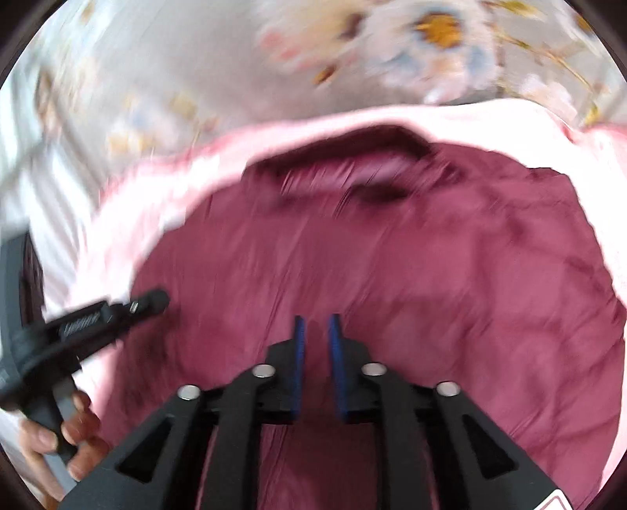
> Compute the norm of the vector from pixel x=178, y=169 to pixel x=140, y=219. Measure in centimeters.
14.7 centimetres
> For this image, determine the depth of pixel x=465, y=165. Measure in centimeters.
19.8 centimetres
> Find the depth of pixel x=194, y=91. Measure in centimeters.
33.2 centimetres
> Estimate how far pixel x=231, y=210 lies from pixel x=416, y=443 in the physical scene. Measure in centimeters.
30.6 centimetres
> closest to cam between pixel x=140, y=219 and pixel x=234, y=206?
pixel x=234, y=206
